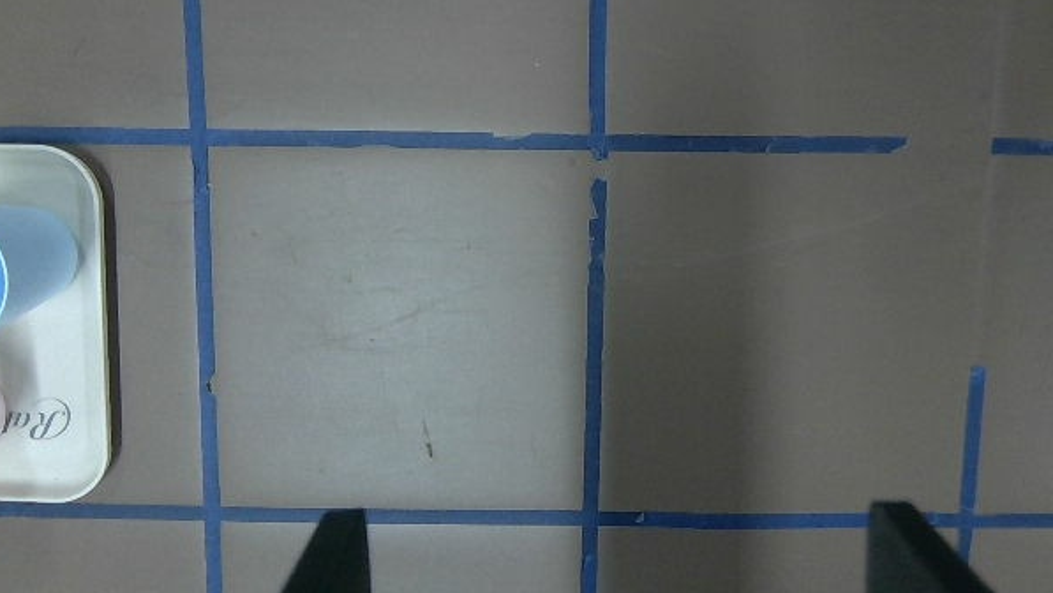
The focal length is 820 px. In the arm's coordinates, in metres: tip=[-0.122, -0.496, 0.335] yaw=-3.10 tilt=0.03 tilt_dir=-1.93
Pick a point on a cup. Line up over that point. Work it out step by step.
Cup: pixel (29, 251)
Going straight down, the gripper lands at: (568, 274)
Gap right in the picture ≈ -0.292 m
Gap up in the picture ≈ 0.026 m
Picture right, in the arm's axes = (cos(yaw), sin(yaw)) = (cos(-3.10), sin(-3.10)) = (-0.999, -0.042)
Picture up, in the arm's axes = (-sin(yaw), cos(yaw)) = (0.042, -0.999)
Move = gap right × picture right + gap up × picture up = -0.292 × (-0.999, -0.042) + 0.026 × (0.042, -0.999) = (0.293, -0.014) m
Target = tip + move = (-0.122, -0.496) + (0.293, -0.014) = (0.171, -0.510) m
Length of the move = √(0.293² + (-0.014)²) = 0.293 m
Already lined up (within 0.02 m)? 0.293 ≥ 0.02, so no
